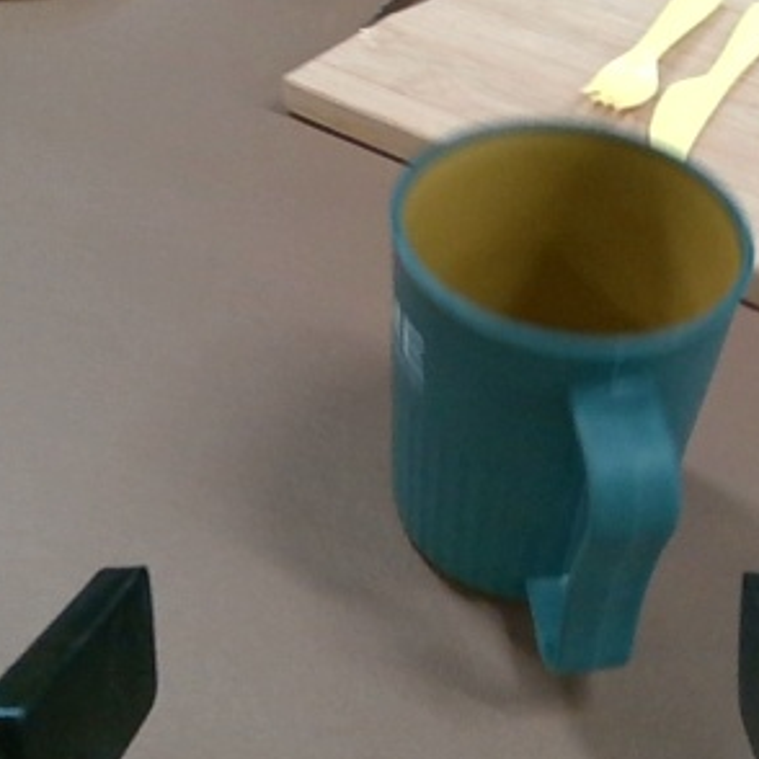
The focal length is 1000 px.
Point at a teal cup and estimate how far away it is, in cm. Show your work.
Pixel: (571, 267)
Endpoints: (469, 587), (602, 131)
Size in pixels = sqrt((602 - 469)**2 + (587 - 131)**2) = 475 px
Actual size ~ 11.8 cm
Distance = focal length * actual size / size in pixels = 1000 * 11.8 / 475 = 24.8 cm
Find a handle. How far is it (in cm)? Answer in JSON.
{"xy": [584, 607], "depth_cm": 20.6}
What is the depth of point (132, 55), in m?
0.458
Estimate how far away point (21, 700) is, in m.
0.115
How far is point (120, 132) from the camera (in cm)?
40.7
